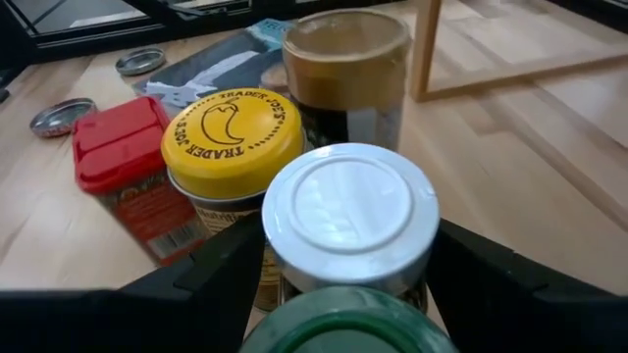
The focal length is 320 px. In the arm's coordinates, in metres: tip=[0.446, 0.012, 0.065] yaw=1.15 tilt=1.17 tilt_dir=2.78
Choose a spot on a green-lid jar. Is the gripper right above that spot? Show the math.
Green-lid jar: at (342, 332)
Where the gripper would land: (344, 230)
Gap right in the picture ≈ -0.001 m
Gap up in the picture ≈ -0.042 m
Picture right, in the arm's axes = (cos(yaw), sin(yaw)) = (cos(1.15), sin(1.15)) = (0.408, 0.913)
Picture up, in the arm's axes = (-sin(yaw), cos(yaw)) = (-0.913, 0.408)
Move = gap right · picture right + gap up · picture up = -0.001 · (0.408, 0.913) + (-0.042) · (-0.913, 0.408) = (0.038, -0.018) m
Goal = tip + move = (0.446, 0.012) + (0.038, -0.018) = (0.484, -0.006) m
Distance to move = √(0.038² + (-0.018)²) = 0.042 m
Lined up (within 0.02 m)? 0.042 ≥ 0.02, so no
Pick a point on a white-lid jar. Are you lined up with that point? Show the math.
White-lid jar: at (334, 196)
Where the gripper would land: (344, 230)
Gap right in the picture ≈ -0.001 m
Gap up in the picture ≈ -0.010 m (as if seen from straight overhead; perspective puts the point's pixel above the landing spot)
Picture right, in the arm's axes = (cos(yaw), sin(yaw)) = (cos(1.15), sin(1.15)) = (0.408, 0.913)
Picture up, in the arm's axes = (-sin(yaw), cos(yaw)) = (-0.913, 0.408)
Move = gap right · picture right + gap up · picture up = -0.001 · (0.408, 0.913) + (-0.010) · (-0.913, 0.408) = (0.009, -0.005) m
Goal = tip + move = (0.446, 0.012) + (0.009, -0.005) = (0.455, 0.007) m
Distance to move = √(0.009² + (-0.005)²) = 0.010 m
Lined up (within 0.02 m)? 0.010 < 0.02, so yes
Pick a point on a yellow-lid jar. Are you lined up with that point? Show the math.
Yellow-lid jar: at (233, 137)
Where the gripper would land: (344, 230)
Gap right in the picture ≈ -0.036 m
Gap up in the picture ≈ 0.027 m
Picture right, in the arm's axes = (cos(yaw), sin(yaw)) = (cos(1.15), sin(1.15)) = (0.408, 0.913)
Picture up, in the arm's axes = (-sin(yaw), cos(yaw)) = (-0.913, 0.408)
Move = gap right · picture right + gap up · picture up = -0.036 · (0.408, 0.913) + 0.027 · (-0.913, 0.408) = (-0.039, -0.022) m
Goal = tip + move = (0.446, 0.012) + (-0.039, -0.022) = (0.407, -0.010) m
Distance to move = √((-0.039)² + (-0.022)²) = 0.045 m
Lined up (within 0.02 m)? 0.045 ≥ 0.02, so no
